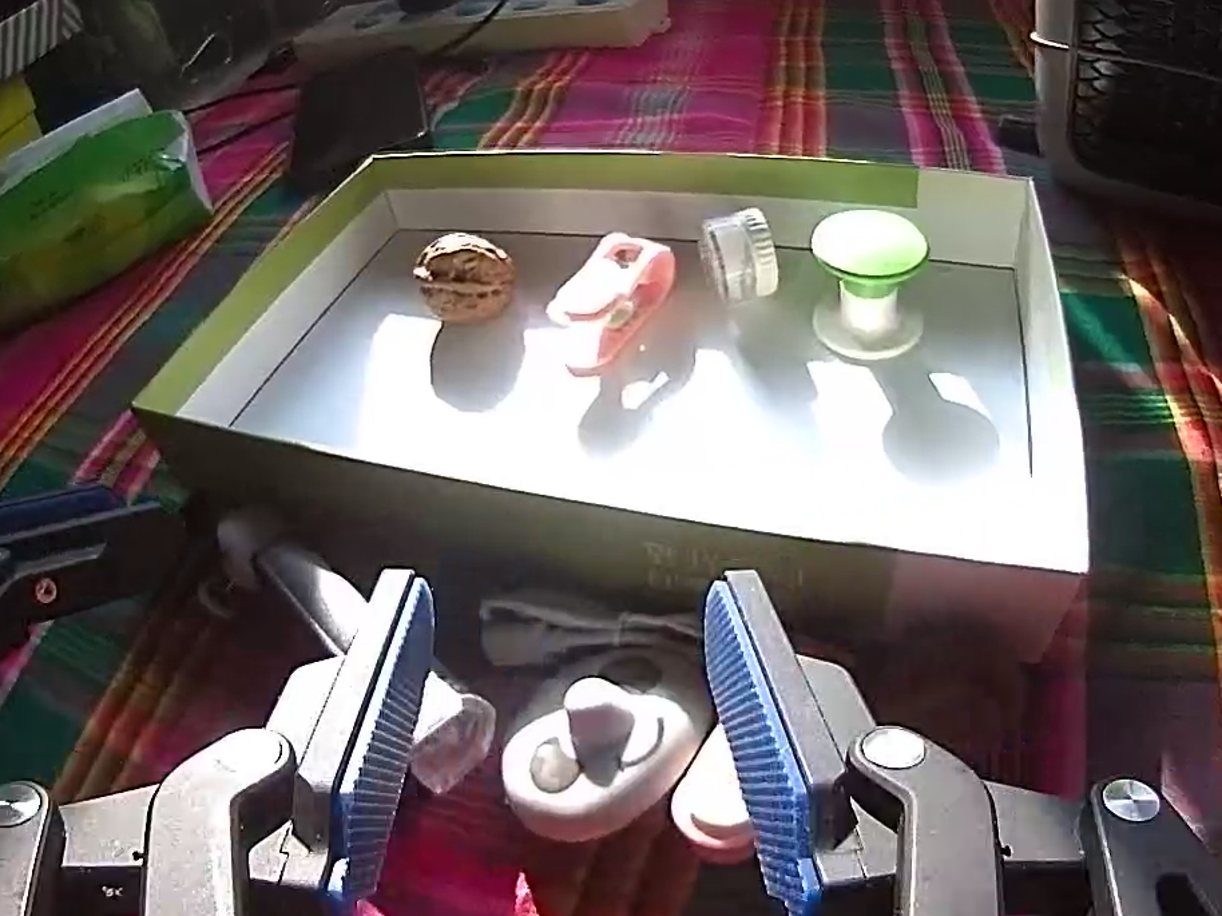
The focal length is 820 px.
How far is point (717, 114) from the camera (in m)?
0.36
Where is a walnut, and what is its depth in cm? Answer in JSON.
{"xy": [467, 277], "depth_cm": 25.8}
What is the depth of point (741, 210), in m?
0.27
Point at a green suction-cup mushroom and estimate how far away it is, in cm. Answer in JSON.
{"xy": [875, 253], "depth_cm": 21.4}
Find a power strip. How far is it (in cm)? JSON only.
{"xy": [607, 11], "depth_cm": 43.8}
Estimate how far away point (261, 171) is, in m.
0.41
